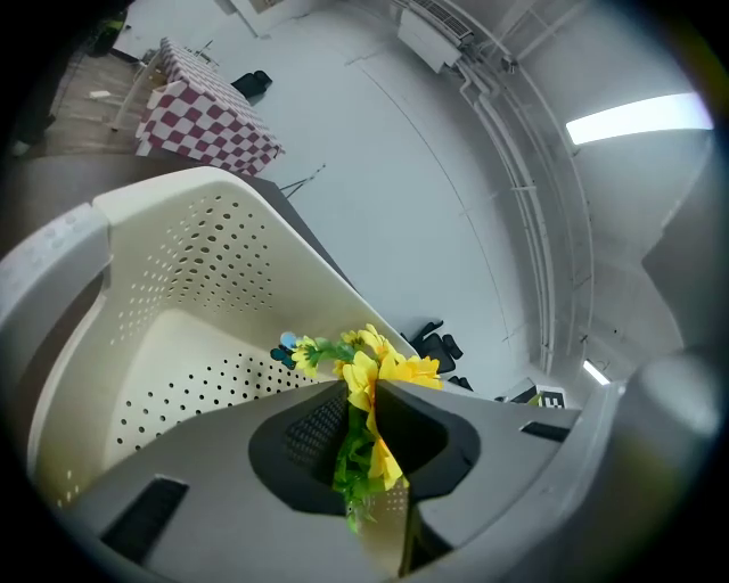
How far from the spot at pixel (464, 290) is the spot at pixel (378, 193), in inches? 68.2 inches
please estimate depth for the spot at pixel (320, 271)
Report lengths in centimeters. 13.9 centimeters
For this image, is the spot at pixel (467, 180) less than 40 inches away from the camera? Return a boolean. False
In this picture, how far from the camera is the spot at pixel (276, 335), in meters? 0.174 meters
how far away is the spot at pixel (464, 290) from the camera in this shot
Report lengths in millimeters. 2229 millimeters
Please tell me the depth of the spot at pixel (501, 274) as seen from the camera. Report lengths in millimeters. 2125 millimeters
